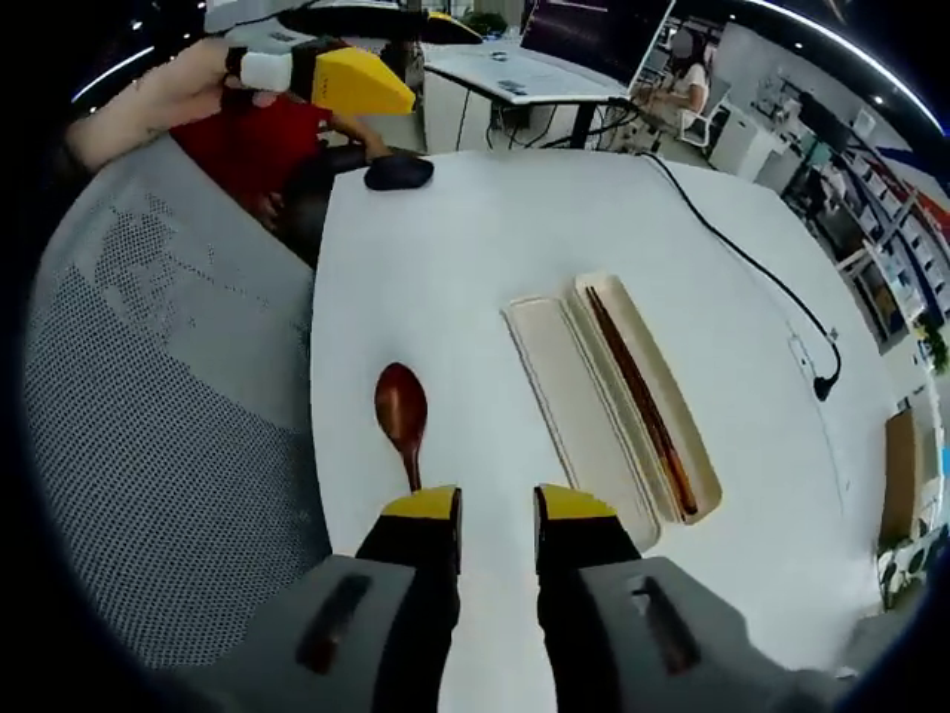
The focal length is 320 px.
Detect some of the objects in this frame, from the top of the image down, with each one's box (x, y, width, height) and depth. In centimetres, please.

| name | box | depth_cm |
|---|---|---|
| black computer mouse | [365, 154, 68, 38] | 36.4 |
| brown wooden spoon | [374, 362, 54, 130] | 22.5 |

